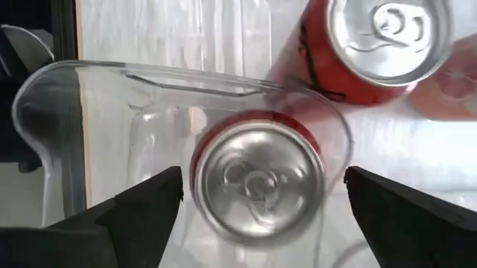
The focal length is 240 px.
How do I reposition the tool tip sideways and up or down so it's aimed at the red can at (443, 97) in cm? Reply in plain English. Move 14.4 centimeters to the right and 1.8 centimeters up to align with the red can at (443, 97).
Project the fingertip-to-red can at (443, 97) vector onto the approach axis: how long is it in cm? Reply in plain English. Close to 8.8 centimeters.
